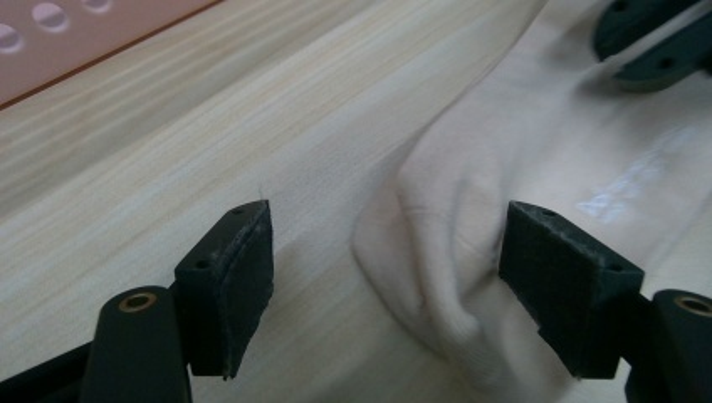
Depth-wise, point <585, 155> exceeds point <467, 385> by 1.7 inches.
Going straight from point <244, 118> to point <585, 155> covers 4.9 inches.
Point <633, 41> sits 4.6 inches from the camera.
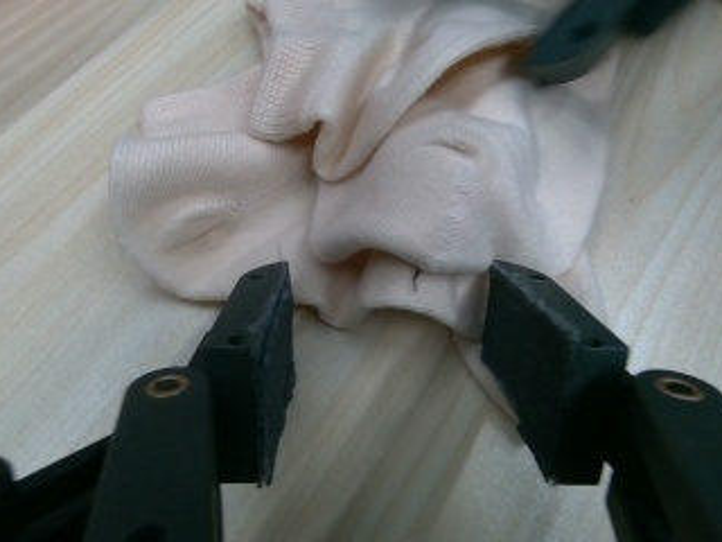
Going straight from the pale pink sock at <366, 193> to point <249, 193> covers 1.1 inches.
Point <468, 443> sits 4.2 inches from the camera.
